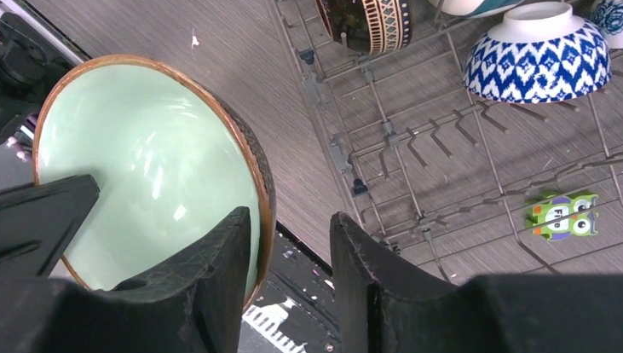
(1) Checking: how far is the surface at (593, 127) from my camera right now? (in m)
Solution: 0.419
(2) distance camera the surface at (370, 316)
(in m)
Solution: 0.065
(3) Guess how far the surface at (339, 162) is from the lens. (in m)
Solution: 0.445
